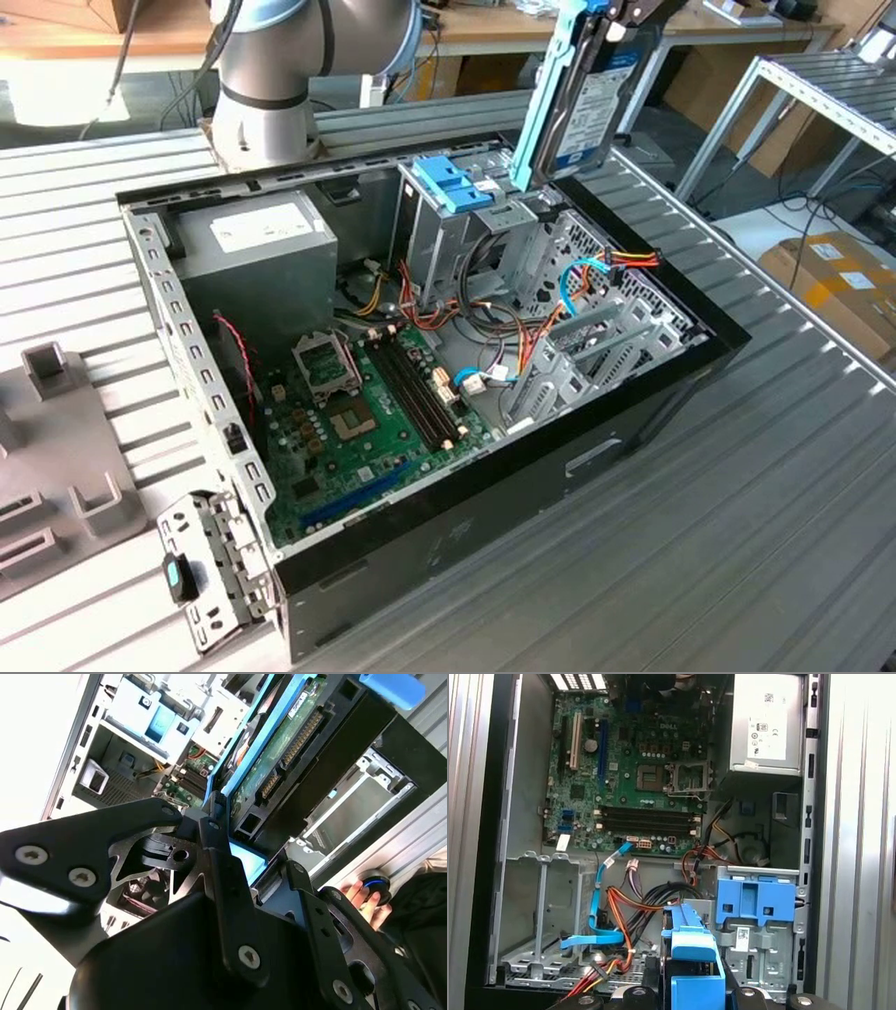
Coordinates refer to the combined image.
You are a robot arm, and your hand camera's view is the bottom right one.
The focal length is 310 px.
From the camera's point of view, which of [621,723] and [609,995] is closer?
[609,995]

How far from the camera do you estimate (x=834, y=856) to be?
497 millimetres

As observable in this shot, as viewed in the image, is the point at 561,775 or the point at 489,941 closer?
the point at 489,941

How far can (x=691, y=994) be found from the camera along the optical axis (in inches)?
4.53

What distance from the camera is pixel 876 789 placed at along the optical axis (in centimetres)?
50.8

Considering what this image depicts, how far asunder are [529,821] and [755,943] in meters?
0.33

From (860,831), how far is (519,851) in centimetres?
51.2

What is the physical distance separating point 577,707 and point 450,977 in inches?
18.43

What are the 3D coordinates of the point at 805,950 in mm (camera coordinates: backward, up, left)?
(-319, -114, -139)

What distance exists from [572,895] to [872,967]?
49.2 centimetres

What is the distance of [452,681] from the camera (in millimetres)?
501

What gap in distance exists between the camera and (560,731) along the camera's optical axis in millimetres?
476

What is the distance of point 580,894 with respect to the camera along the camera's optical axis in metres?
0.34

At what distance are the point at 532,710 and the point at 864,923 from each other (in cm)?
58.7

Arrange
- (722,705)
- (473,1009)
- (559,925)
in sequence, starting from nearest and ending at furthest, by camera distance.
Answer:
(473,1009)
(722,705)
(559,925)

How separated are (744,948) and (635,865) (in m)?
0.21

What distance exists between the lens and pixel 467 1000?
29.9 centimetres

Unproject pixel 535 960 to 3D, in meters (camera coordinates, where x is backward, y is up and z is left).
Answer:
(-0.323, -0.128, 0.147)

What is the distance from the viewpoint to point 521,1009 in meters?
0.30

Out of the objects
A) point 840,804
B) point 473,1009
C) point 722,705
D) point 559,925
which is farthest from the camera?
point 840,804

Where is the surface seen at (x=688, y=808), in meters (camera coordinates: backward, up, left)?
(-0.477, 0.052, -0.024)

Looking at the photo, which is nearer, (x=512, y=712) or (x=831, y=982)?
(x=512, y=712)

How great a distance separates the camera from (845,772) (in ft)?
1.67
